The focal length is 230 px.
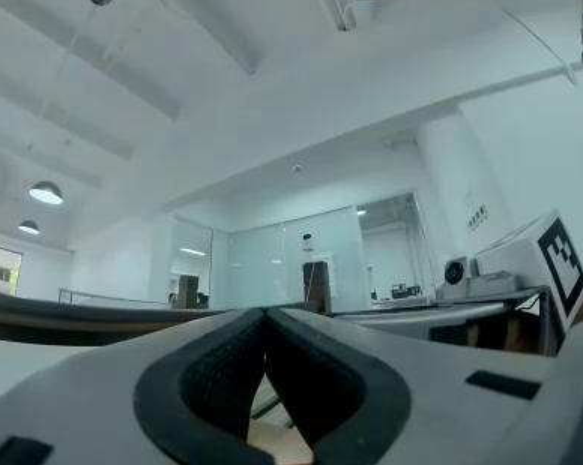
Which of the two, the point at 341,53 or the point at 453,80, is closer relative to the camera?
the point at 453,80

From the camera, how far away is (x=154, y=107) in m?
2.837

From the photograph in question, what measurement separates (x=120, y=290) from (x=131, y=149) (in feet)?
9.292

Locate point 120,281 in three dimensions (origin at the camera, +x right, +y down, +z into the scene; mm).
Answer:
(-2872, 926, 3261)

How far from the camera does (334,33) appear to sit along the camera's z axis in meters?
2.073

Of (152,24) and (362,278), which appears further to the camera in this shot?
(362,278)

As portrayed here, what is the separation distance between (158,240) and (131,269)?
750 millimetres

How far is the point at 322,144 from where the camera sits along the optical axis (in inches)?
75.96

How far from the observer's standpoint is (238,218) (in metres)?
4.821

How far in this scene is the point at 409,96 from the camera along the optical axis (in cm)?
156.5

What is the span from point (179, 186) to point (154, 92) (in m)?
1.700

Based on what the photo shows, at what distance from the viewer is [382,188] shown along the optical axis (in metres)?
3.702

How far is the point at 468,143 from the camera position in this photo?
1.552 meters

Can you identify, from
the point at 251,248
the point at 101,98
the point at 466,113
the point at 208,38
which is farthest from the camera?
the point at 251,248

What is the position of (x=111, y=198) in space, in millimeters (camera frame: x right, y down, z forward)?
(-3759, -623, 3875)

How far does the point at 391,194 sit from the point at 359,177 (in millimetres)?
620

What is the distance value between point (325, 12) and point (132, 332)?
2981mm

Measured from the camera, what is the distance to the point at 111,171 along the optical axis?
414.0 centimetres

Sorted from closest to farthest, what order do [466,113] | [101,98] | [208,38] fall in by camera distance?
[466,113] → [208,38] → [101,98]

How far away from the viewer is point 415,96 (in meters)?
1.541

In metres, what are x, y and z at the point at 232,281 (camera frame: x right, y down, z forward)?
(-1.223, 1.044, 4.647)

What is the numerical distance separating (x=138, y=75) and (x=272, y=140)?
8.013 feet

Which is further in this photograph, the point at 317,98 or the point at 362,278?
the point at 362,278
